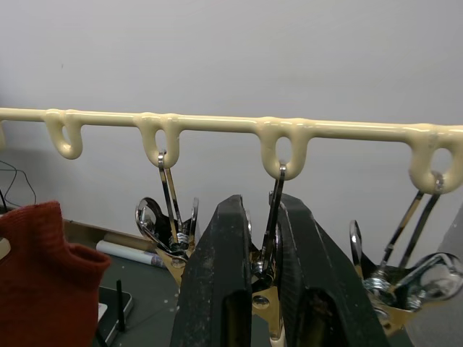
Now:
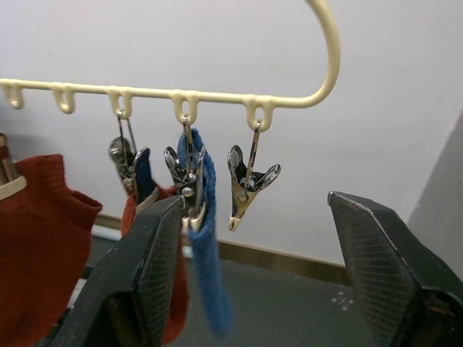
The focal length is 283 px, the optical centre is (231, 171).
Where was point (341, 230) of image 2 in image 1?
on the gripper
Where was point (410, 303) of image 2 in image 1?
on the gripper
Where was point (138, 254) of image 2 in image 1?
on the gripper
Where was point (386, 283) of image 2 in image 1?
on the gripper
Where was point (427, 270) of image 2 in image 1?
on the gripper
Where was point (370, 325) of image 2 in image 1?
on the gripper
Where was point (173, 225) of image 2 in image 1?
on the gripper
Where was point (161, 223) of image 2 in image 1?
on the gripper
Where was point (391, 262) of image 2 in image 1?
on the gripper
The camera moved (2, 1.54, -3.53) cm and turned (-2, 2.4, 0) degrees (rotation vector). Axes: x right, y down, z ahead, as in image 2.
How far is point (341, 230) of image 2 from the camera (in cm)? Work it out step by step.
In image 1: it moves with the camera, so can't triangulate
Depth by eye ≈ 9.8 cm
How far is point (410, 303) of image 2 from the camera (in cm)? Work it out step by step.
In image 1: it moves with the camera, so can't triangulate
Depth by eye ≈ 6.2 cm
